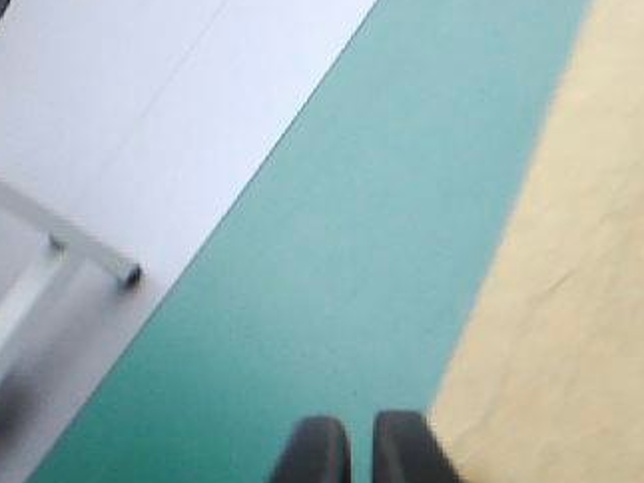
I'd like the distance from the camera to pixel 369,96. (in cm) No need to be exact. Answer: Maybe 57 centimeters.
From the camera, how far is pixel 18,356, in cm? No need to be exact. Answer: Close to 247 centimeters.
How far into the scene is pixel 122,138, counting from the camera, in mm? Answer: 2740 millimeters or so.
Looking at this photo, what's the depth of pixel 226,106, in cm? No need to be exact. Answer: It's 253 centimeters away.
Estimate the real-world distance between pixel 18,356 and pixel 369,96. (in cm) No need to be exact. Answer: That's roughly 208 centimeters.
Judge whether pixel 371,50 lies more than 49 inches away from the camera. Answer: No
